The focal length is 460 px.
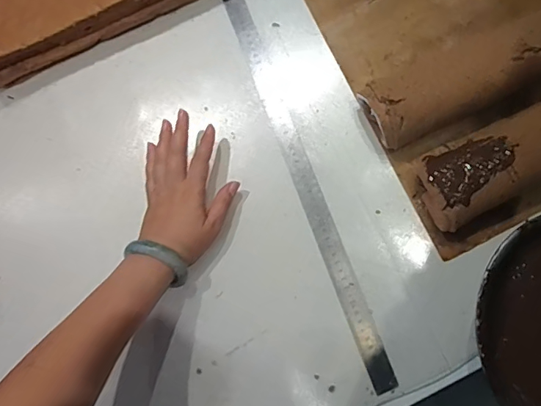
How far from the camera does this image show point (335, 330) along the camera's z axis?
1.742 ft

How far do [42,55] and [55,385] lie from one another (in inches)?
15.30

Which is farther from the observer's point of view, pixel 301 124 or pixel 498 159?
pixel 301 124

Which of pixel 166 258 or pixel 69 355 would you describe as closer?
pixel 69 355

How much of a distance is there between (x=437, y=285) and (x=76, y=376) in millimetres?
364

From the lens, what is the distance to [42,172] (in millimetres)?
616

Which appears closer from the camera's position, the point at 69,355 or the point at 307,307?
the point at 69,355

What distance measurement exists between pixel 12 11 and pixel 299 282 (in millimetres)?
461

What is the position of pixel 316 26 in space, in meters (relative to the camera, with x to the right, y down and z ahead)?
(0.061, -0.233, 0.589)

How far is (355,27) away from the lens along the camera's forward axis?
582mm

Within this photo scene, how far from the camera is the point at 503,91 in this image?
503 millimetres

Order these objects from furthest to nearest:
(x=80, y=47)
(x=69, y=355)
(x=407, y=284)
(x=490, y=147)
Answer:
(x=80, y=47), (x=407, y=284), (x=490, y=147), (x=69, y=355)

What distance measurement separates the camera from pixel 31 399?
1.325ft

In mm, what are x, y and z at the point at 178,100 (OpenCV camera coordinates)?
(-113, -132, 610)

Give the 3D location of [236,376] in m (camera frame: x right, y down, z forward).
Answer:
(-0.032, 0.188, 0.539)

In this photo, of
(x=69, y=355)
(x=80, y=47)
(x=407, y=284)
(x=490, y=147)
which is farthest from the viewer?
(x=80, y=47)

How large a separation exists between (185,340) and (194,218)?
13.9 centimetres

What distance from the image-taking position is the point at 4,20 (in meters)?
0.583

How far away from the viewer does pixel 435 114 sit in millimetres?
491

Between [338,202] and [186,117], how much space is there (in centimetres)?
20.3

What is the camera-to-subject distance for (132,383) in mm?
558

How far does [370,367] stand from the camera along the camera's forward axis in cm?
52.1

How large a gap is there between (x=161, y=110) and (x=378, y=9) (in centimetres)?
31.1
